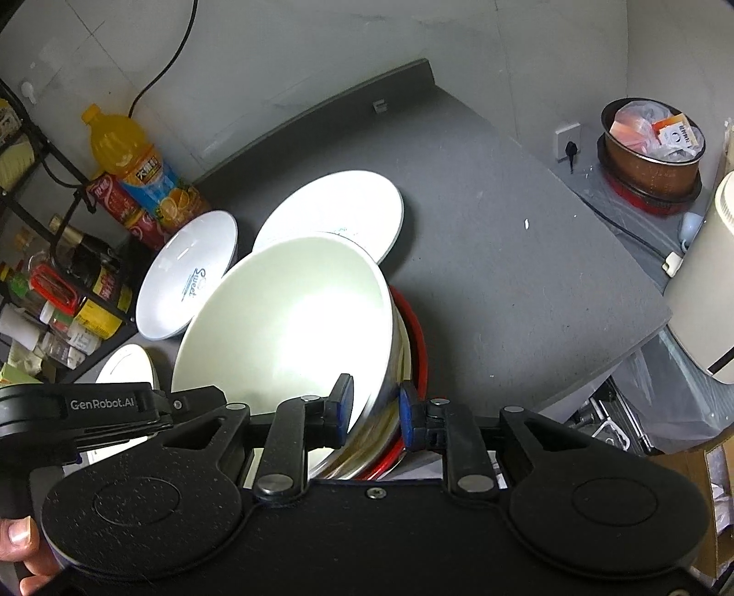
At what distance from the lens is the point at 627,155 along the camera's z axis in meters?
0.42

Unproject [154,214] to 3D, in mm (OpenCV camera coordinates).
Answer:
(-323, -124, 408)

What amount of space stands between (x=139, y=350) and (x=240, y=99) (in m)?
0.37

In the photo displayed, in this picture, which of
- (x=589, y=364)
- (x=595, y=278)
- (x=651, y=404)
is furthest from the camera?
(x=651, y=404)

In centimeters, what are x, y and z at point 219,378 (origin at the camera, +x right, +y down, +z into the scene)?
(-9.1, 4.5, 17.7)

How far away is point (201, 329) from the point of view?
0.18 m

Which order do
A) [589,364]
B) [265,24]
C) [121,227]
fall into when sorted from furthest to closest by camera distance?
[121,227] → [265,24] → [589,364]

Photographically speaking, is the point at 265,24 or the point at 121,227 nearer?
the point at 265,24

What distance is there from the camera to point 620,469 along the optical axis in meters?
0.05

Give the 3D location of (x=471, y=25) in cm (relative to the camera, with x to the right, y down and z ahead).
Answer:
(15.0, -43.4, 39.2)

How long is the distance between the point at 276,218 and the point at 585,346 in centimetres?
32.3

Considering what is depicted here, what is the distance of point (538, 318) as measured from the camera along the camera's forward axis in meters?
0.23

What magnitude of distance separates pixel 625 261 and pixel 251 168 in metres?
0.51

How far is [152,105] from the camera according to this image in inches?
13.81

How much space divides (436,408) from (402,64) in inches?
20.36

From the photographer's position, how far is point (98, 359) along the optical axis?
419 mm

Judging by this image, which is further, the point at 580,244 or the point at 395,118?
the point at 395,118

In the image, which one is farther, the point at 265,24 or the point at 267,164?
the point at 267,164

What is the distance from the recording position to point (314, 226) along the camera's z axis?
1.169ft

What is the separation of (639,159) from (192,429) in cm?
63.5

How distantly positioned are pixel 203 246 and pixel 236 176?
0.468ft

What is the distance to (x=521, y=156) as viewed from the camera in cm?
31.6

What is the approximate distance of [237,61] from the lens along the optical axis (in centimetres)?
35.5
